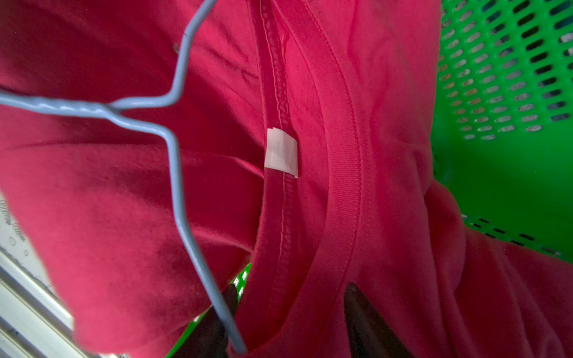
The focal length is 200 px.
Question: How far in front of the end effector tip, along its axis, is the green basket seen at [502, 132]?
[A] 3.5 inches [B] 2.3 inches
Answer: A

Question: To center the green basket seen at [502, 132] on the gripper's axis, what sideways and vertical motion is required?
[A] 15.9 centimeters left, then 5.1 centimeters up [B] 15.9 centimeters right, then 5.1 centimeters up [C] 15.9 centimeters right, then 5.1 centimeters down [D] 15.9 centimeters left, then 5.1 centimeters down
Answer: B

